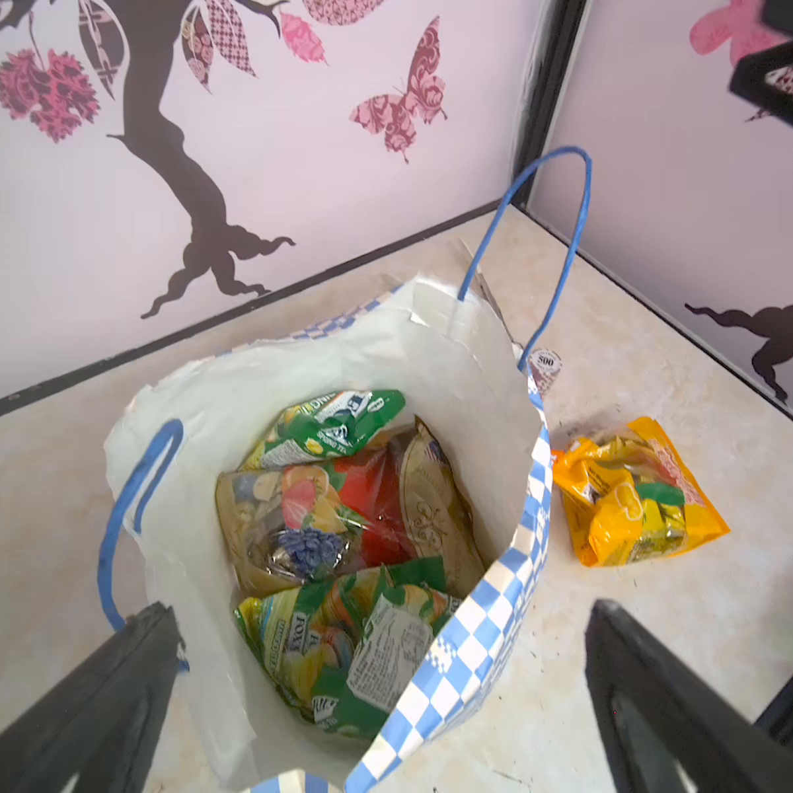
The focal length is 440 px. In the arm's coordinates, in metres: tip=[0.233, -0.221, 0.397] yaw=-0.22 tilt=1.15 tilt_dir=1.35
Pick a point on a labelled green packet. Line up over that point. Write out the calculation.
Labelled green packet: at (323, 427)
Spot straight below the gripper: (373, 720)
Offset right in the image ≈ -0.045 m
Offset up in the image ≈ 0.200 m
Image right, in the arm's axes = (cos(yaw), sin(yaw)) = (cos(-0.22), sin(-0.22)) = (0.976, -0.218)
Image up, in the arm's axes = (-sin(yaw), cos(yaw)) = (0.218, 0.976)
Move = offset right · image right + offset up · image up = -0.045 · (0.976, -0.218) + 0.200 · (0.218, 0.976) = (0.000, 0.205) m
New position = tip + move = (0.233, -0.221) + (0.000, 0.205) = (0.233, -0.016) m
Distance to move = √(0.000² + 0.205²) = 0.205 m
Lined up before moving (within 0.02 m)? 0.205 ≥ 0.02, so no
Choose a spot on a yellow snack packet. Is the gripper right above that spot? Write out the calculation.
Yellow snack packet: at (640, 510)
Spot straight below the gripper: (373, 720)
Offset right in the image ≈ 0.262 m
Offset up in the image ≈ 0.159 m
Image right, in the arm's axes = (cos(yaw), sin(yaw)) = (cos(-0.22), sin(-0.22)) = (0.976, -0.218)
Image up, in the arm's axes = (-sin(yaw), cos(yaw)) = (0.218, 0.976)
Move = offset right · image right + offset up · image up = 0.262 · (0.976, -0.218) + 0.159 · (0.218, 0.976) = (0.290, 0.098) m
New position = tip + move = (0.233, -0.221) + (0.290, 0.098) = (0.523, -0.123) m
Distance to move = √(0.290² + 0.098²) = 0.306 m
Lined up (within 0.02 m)? 0.306 ≥ 0.02, so no
